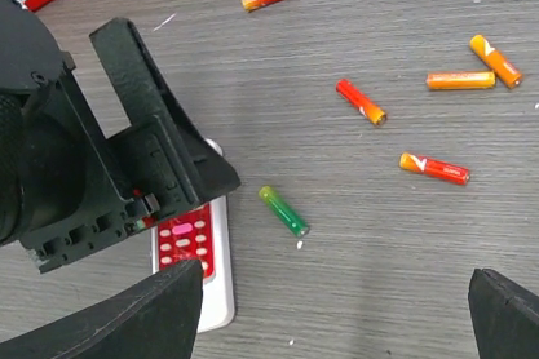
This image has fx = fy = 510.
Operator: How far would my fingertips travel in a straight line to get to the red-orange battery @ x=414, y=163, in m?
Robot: roughly 0.177 metres
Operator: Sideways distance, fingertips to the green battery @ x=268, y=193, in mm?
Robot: My estimate is 48 millimetres to the left.
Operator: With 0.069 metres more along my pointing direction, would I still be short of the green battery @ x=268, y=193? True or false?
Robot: True
